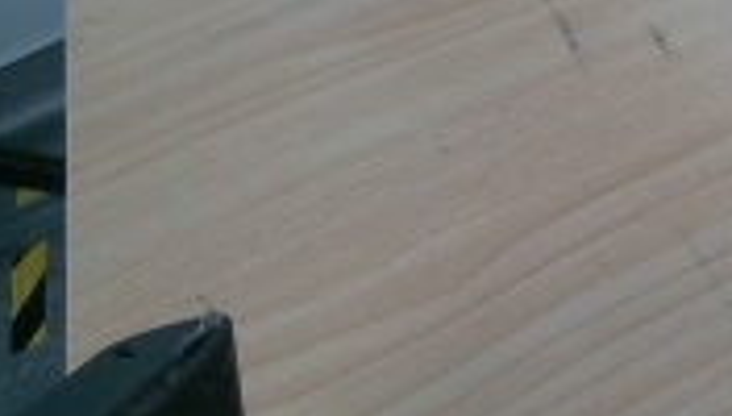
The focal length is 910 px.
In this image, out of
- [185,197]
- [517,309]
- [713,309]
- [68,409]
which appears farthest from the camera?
[185,197]

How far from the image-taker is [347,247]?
0.228 metres

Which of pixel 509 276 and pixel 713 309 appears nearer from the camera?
pixel 713 309

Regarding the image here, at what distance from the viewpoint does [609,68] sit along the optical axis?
232 mm

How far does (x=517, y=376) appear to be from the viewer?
7.24 inches

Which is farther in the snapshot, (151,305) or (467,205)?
(151,305)

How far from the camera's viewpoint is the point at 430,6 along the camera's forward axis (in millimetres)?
280

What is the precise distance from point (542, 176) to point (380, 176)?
0.146ft

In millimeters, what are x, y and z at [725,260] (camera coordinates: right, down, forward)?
(75, 10, 180)

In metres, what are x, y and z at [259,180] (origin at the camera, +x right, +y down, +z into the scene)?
(-0.027, -0.007, 0.258)

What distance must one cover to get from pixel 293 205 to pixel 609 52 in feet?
0.303

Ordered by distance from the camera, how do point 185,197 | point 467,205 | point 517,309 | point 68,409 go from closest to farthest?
1. point 68,409
2. point 517,309
3. point 467,205
4. point 185,197

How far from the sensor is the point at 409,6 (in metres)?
0.284

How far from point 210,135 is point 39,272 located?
41.93 inches

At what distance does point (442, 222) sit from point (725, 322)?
7.5cm

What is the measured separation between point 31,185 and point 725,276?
1245 mm

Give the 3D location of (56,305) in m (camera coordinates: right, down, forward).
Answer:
(-0.372, 0.125, 1.217)

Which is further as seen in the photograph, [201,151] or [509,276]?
[201,151]

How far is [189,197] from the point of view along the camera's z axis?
26.5 centimetres

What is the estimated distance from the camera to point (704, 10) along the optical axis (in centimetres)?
23.2

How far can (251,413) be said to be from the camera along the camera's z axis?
0.207 metres

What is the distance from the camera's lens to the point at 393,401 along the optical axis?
7.59 inches

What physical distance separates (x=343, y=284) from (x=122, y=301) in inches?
2.45
